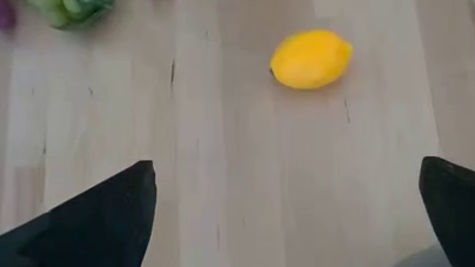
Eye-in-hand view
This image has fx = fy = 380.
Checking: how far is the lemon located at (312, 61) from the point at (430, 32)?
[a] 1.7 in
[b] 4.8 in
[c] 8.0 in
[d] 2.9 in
b
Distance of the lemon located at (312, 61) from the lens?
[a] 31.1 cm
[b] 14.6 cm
a
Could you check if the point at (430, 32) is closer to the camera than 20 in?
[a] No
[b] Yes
b
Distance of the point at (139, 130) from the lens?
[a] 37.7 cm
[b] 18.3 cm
a
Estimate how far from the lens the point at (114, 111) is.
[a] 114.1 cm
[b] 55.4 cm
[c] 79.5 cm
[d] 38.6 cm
d
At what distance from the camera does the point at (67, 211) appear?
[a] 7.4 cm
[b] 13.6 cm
a
